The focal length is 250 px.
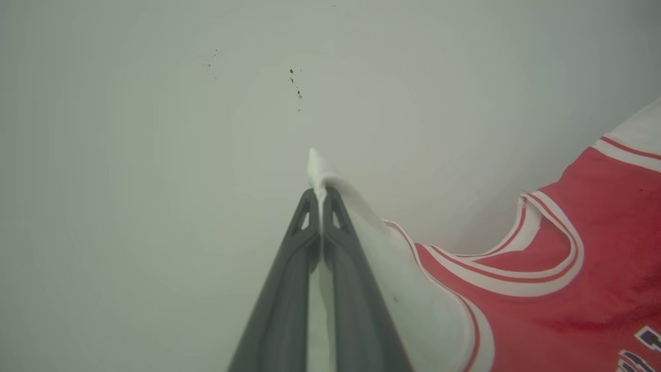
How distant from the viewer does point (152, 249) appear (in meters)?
0.30

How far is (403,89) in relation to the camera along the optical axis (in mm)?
334

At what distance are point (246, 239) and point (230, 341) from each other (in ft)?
0.46

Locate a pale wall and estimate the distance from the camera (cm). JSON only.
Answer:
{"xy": [155, 155], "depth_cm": 29.4}

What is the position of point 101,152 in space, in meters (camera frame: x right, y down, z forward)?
(-0.260, -0.029, 0.286)

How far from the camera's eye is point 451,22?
1.060 feet

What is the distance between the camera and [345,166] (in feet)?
1.06

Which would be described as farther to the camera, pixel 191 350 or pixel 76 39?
pixel 191 350

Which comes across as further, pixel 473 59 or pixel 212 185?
pixel 473 59

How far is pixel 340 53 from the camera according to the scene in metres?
0.31

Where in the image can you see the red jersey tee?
[568, 309]

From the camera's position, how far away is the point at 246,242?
12.41 inches

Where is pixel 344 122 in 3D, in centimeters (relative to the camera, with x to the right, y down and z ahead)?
(2.2, -7.1, 32.1)

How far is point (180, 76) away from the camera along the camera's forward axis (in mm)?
290

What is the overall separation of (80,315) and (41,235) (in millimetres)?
110

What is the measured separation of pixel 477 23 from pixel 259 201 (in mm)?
376

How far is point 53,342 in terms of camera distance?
300 mm

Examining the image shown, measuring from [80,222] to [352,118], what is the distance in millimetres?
351
